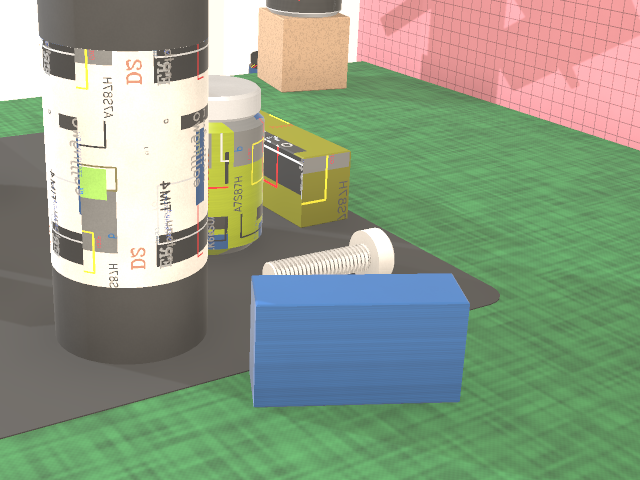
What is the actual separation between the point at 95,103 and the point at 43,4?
0.048m

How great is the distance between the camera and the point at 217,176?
1.990ft

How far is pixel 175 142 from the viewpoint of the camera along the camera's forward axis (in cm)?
47.1

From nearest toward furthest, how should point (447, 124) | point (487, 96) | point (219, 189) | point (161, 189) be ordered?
1. point (161, 189)
2. point (219, 189)
3. point (447, 124)
4. point (487, 96)

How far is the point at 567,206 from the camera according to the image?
0.743m

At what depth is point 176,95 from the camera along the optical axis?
0.463 meters

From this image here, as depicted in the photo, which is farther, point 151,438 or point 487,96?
point 487,96

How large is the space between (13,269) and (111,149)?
0.170m

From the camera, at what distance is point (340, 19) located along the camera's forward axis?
3.326 ft

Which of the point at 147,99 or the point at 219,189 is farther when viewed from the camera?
the point at 219,189

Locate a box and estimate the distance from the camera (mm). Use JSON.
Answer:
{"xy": [303, 51], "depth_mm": 1010}

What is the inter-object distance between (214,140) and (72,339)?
15.2 cm

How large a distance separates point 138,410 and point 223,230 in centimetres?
17.7

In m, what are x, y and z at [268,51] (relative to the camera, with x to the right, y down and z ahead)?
(-0.051, -0.186, 1.035)

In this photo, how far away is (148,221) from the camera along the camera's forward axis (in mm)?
477

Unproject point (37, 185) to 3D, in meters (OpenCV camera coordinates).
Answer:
(-0.197, -0.038, 0.733)

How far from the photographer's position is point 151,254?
483 mm

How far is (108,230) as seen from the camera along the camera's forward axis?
47.5 centimetres

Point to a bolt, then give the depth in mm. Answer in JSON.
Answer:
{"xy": [351, 259], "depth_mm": 586}
